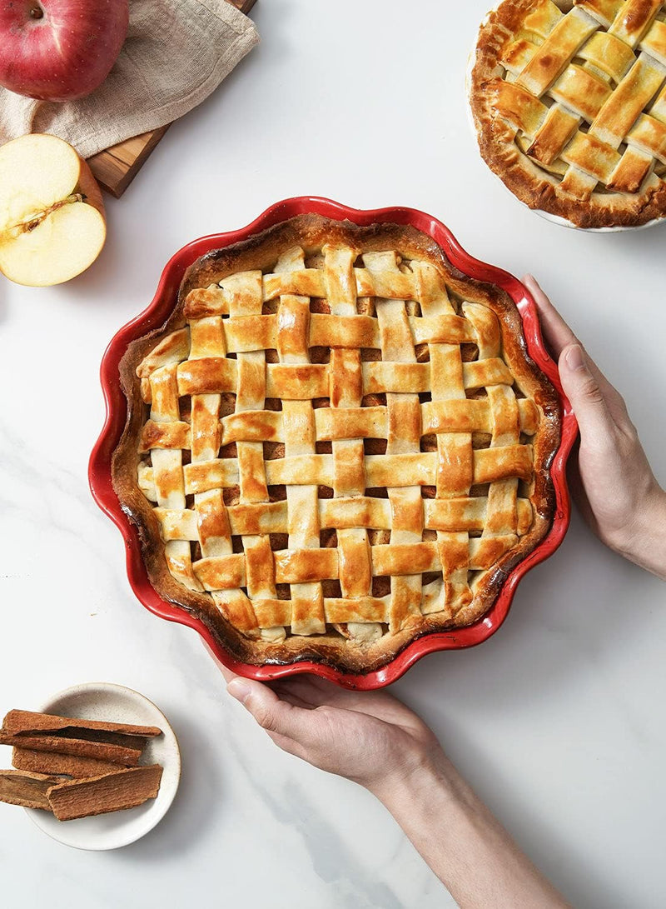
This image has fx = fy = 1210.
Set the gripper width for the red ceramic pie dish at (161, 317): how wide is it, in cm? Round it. 25 centimeters
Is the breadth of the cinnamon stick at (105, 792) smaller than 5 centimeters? yep
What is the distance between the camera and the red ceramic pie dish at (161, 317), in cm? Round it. 68 centimeters
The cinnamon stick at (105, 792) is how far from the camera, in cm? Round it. 71 centimeters
